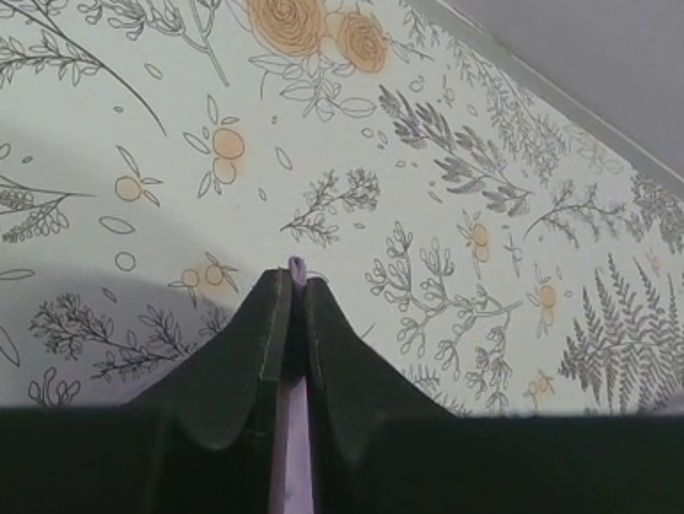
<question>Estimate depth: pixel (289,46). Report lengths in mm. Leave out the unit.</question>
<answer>264</answer>
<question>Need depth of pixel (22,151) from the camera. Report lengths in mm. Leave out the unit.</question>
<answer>192</answer>
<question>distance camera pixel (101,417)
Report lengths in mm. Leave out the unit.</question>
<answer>33</answer>
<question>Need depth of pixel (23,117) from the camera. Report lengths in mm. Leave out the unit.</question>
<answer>193</answer>
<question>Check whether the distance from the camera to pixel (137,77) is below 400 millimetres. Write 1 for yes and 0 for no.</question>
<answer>1</answer>
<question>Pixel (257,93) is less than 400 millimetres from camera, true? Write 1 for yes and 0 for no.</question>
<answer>1</answer>
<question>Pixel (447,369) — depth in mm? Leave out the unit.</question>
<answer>301</answer>
